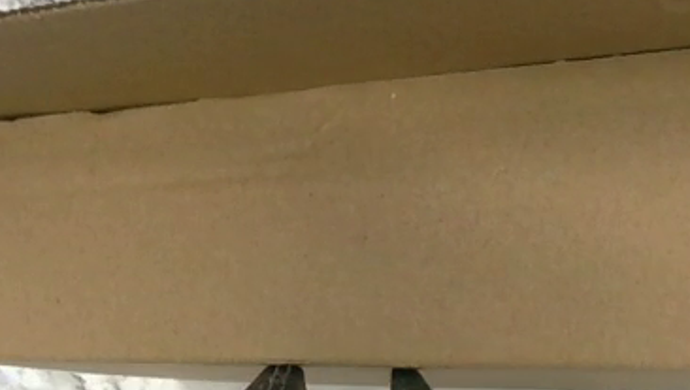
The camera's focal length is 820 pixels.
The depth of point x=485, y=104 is 13.6 centimetres.
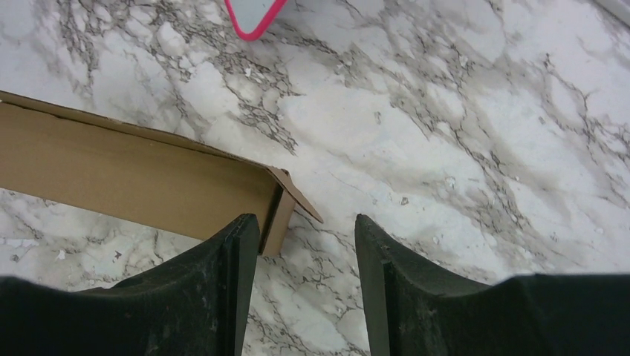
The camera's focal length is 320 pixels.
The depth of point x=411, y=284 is 6.8 centimetres.
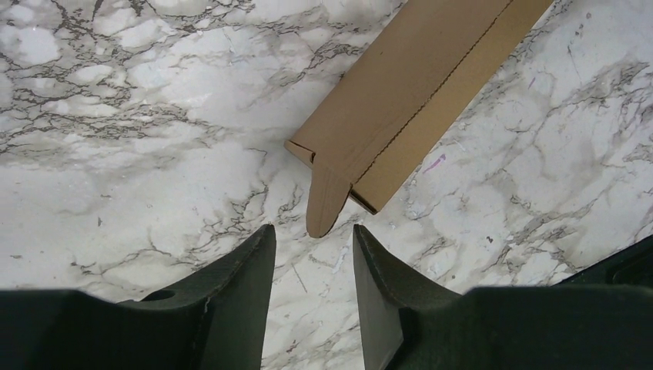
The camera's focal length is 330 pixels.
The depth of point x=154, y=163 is 23.7 centimetres.
